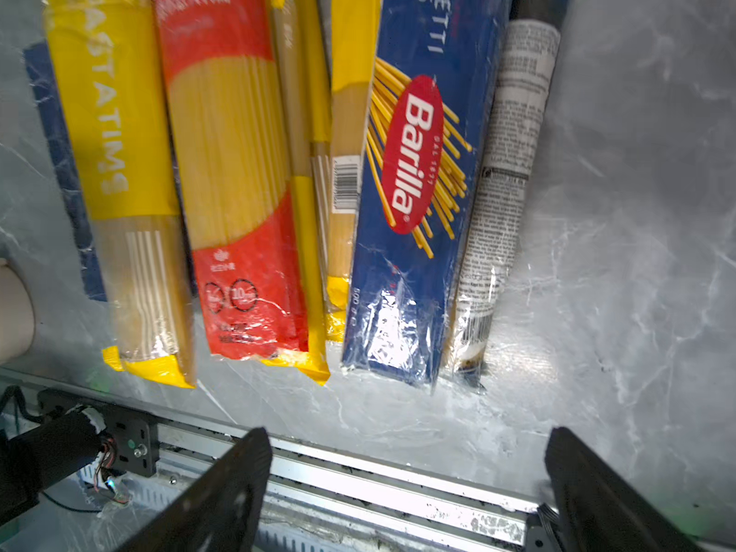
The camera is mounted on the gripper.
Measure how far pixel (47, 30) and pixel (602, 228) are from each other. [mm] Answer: ~406 millimetres
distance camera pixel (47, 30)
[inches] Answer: Pixel (47, 30) sits about 9.4 inches away.
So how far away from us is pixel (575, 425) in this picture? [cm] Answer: It's 22.3 centimetres away.
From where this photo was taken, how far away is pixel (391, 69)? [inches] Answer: It's about 6.8 inches away.
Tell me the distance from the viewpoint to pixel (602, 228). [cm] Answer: Its depth is about 19.8 centimetres.
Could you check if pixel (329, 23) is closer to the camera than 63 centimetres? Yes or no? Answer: yes
